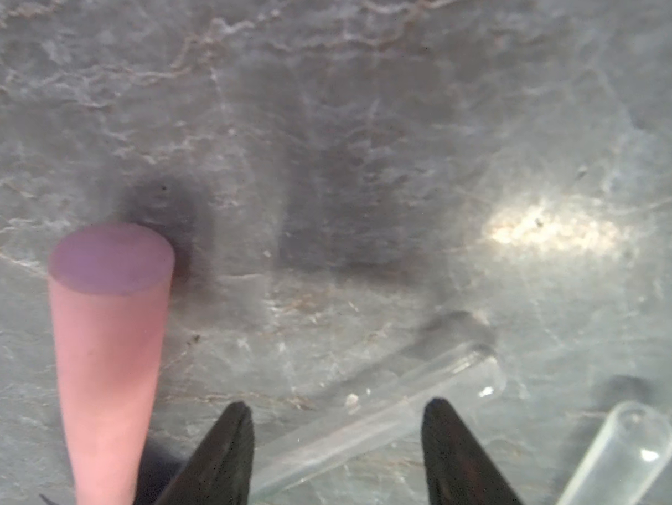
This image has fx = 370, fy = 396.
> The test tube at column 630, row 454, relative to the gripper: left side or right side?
right
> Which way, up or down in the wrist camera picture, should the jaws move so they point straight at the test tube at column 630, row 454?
down
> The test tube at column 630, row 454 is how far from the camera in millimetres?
106
